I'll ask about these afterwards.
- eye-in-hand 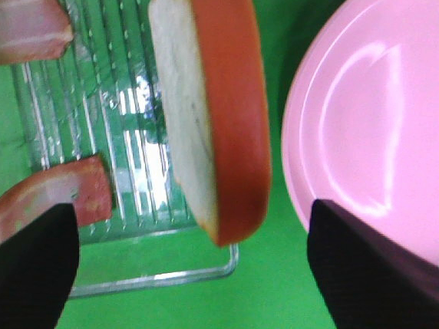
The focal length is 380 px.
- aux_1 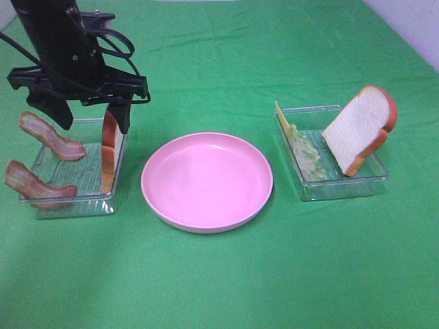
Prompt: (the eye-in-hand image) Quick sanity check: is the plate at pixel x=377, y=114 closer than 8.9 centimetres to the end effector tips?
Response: nope

